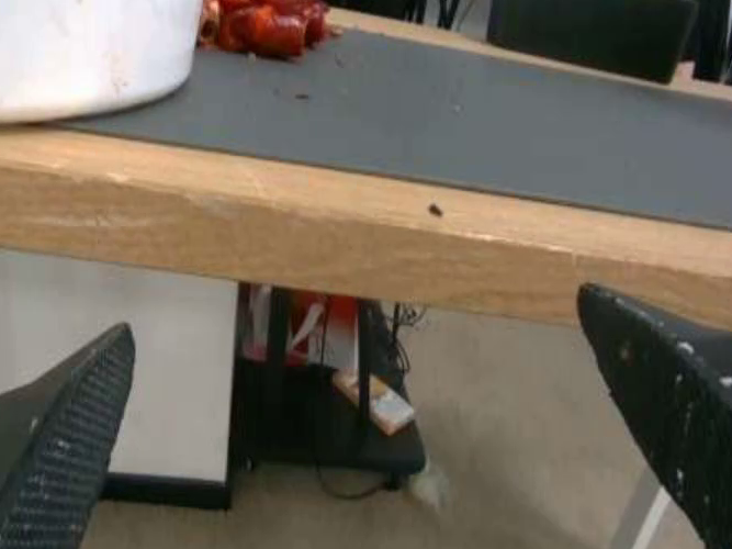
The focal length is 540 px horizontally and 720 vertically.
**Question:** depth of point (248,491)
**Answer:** Approximately 109.1 cm.

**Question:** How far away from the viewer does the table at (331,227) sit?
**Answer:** I'd say 16.5 cm.

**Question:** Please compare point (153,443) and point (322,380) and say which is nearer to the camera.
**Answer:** Point (153,443), by the look of it.

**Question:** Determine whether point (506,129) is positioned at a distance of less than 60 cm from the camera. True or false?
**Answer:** true

